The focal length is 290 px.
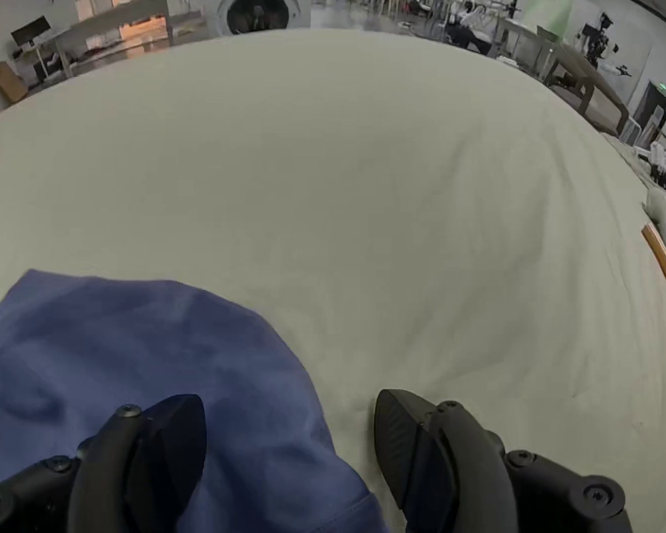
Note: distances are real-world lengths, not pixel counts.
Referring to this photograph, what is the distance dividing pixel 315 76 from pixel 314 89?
4.5 cm

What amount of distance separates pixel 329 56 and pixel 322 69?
0.074 m

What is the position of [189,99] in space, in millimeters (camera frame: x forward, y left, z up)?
(247, 149, 183)

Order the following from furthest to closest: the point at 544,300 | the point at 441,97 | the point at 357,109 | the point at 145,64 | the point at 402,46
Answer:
the point at 402,46 > the point at 145,64 > the point at 441,97 > the point at 357,109 > the point at 544,300

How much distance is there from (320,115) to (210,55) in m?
0.311

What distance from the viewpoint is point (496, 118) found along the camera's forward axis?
11.22 inches

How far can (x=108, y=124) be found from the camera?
22.1 cm

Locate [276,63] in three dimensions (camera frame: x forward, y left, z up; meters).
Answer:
(0.317, 0.066, 0.274)

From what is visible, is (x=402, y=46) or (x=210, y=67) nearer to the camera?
(x=210, y=67)

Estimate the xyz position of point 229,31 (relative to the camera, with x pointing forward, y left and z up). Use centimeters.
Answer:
(119.8, 53.7, 135.6)

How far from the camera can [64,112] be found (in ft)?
0.839

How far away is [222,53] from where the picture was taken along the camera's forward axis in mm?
360

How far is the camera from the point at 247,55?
345 millimetres

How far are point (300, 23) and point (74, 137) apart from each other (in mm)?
1619

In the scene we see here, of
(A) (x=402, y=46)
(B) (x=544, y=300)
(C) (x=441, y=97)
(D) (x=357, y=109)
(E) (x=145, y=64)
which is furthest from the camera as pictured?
(A) (x=402, y=46)

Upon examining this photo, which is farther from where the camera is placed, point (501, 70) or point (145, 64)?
point (501, 70)

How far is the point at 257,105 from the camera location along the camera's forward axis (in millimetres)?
240

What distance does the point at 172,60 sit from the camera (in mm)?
355

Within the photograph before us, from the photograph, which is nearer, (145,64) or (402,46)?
(145,64)

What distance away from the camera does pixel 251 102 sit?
243mm

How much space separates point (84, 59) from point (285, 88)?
5050 mm

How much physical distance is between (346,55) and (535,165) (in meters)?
0.308

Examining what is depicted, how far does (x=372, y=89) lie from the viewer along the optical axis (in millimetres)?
280
